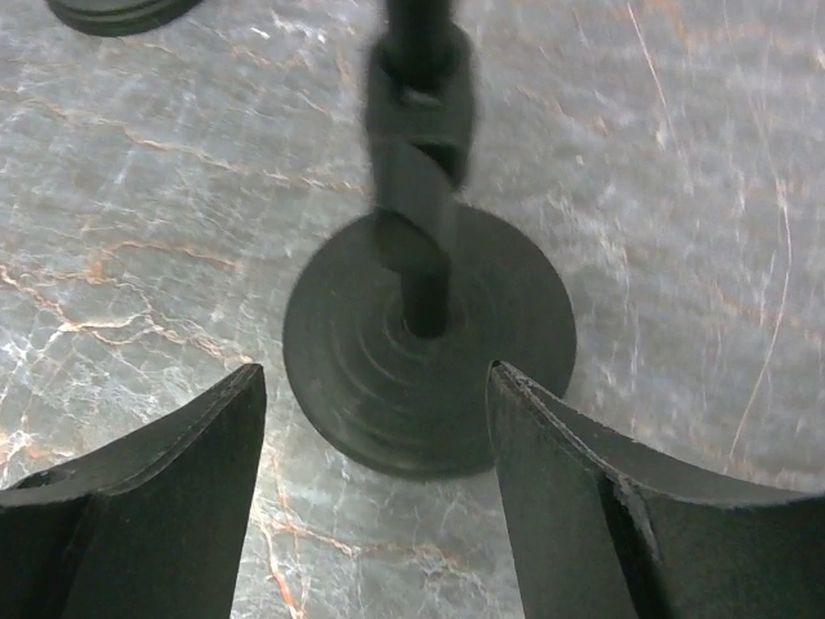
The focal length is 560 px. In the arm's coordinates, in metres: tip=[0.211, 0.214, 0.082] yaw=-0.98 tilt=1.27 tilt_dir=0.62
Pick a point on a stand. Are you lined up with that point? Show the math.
Stand: pixel (431, 297)
Spot straight below the gripper: (391, 415)
Gap right in the image ~ 0.016 m
Gap up in the image ~ 0.031 m
Image right, in the arm's axes = (cos(yaw), sin(yaw)) = (cos(-0.98), sin(-0.98)) = (0.557, -0.830)
Image up, in the arm's axes = (-sin(yaw), cos(yaw)) = (0.830, 0.557)
Move = gap right * image right + gap up * image up = 0.016 * (0.557, -0.830) + 0.031 * (0.830, 0.557) = (0.035, 0.004) m
New position = tip + move = (0.211, 0.214) + (0.035, 0.004) = (0.246, 0.218) m
Distance to move = sqrt(0.035**2 + 0.004**2) = 0.035 m
Lined up (within 0.02 m)? 0.035 >= 0.02, so no
